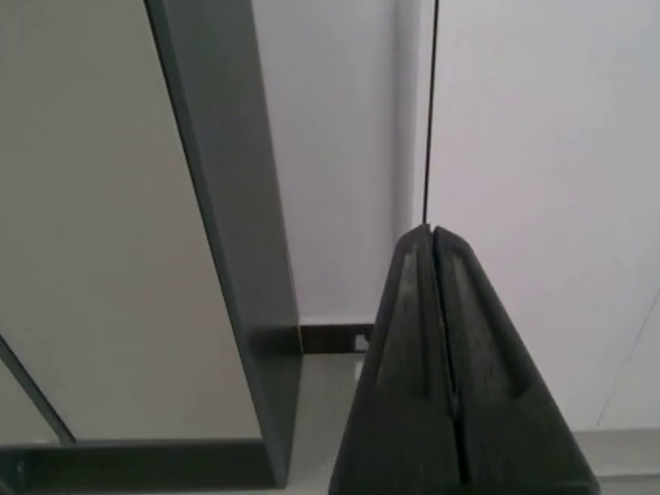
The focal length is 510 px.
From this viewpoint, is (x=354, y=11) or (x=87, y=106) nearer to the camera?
(x=87, y=106)

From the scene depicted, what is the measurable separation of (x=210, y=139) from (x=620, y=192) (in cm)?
31.3

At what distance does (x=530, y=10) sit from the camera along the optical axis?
29.6 cm

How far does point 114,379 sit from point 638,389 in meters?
0.553

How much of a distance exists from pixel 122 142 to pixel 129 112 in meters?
0.024

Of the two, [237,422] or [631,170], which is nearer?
[631,170]

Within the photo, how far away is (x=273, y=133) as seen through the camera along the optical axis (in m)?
0.625

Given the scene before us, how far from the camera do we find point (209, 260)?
430 millimetres

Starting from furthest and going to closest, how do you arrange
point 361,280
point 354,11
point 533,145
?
point 361,280 → point 354,11 → point 533,145

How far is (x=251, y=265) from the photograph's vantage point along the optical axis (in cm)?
51.9

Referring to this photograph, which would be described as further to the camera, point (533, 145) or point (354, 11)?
point (354, 11)

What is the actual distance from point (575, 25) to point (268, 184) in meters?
0.384

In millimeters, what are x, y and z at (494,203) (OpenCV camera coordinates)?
(124, -33, 372)

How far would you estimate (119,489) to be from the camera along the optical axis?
0.679 meters

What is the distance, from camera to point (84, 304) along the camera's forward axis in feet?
1.546

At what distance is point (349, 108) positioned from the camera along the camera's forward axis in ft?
1.963

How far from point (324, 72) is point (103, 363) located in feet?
1.247

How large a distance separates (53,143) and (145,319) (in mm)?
170

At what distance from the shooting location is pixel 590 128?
33.5 centimetres

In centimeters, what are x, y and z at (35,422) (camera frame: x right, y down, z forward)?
(-31.9, 19.2, 58.5)

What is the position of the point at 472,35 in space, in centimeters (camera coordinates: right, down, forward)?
(8.7, -13.0, 30.5)

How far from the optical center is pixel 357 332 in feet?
2.685

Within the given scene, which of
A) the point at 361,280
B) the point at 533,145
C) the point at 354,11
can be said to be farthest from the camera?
the point at 361,280
